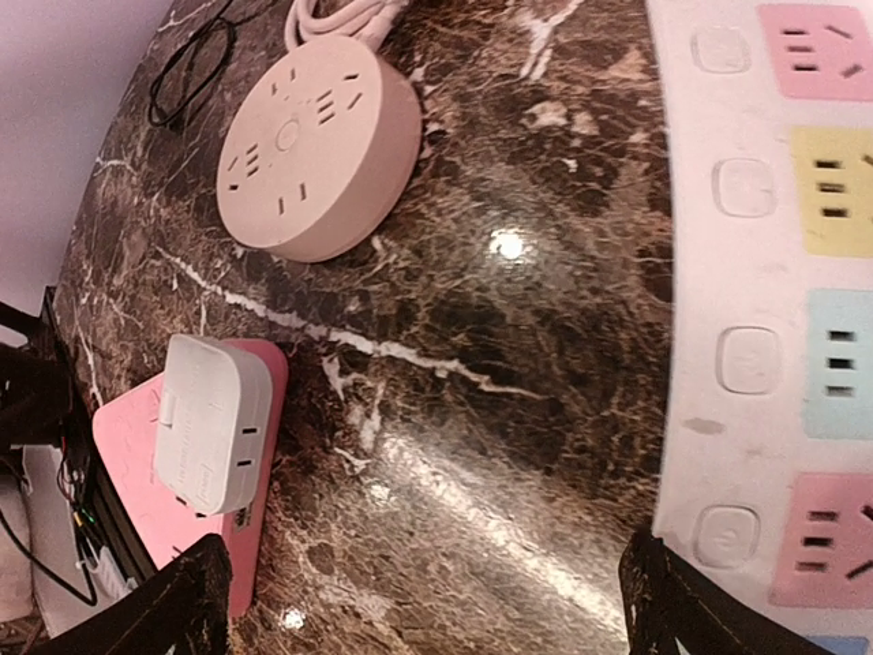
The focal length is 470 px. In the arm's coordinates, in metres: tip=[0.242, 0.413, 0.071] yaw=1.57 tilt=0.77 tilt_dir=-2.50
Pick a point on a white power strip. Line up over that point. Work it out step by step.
White power strip: at (765, 504)
Where the gripper would land: (517, 508)
Offset right in the image ~ 0.073 m
Offset up in the image ~ 0.009 m
Image right, in the arm's axes = (cos(yaw), sin(yaw)) = (cos(1.57), sin(1.57)) = (0.001, 1.000)
Image up, in the arm's axes = (-sin(yaw), cos(yaw)) = (-1.000, 0.001)
Move = offset right * image right + offset up * image up = 0.073 * (0.001, 1.000) + 0.009 * (-1.000, 0.001) = (-0.009, 0.073) m
New position = tip + move = (0.242, 0.413) + (-0.009, 0.073) = (0.233, 0.486) m
Length of the move = sqrt((-0.009)**2 + 0.073**2) = 0.074 m
Lined up already (within 0.02 m)? 0.074 >= 0.02, so no
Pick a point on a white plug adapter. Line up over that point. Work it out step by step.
White plug adapter: at (216, 399)
Where the gripper would land: (517, 508)
Offset right in the image ~ -0.094 m
Offset up in the image ~ 0.036 m
Image right, in the arm's axes = (cos(yaw), sin(yaw)) = (cos(1.57), sin(1.57)) = (0.001, 1.000)
Image up, in the arm's axes = (-sin(yaw), cos(yaw)) = (-1.000, 0.001)
Move = offset right * image right + offset up * image up = -0.094 * (0.001, 1.000) + 0.036 * (-1.000, 0.001) = (-0.036, -0.094) m
New position = tip + move = (0.242, 0.413) + (-0.036, -0.094) = (0.206, 0.319) m
Length of the move = sqrt((-0.036)**2 + (-0.094)**2) = 0.101 m
Lined up already (within 0.02 m)? 0.101 >= 0.02, so no
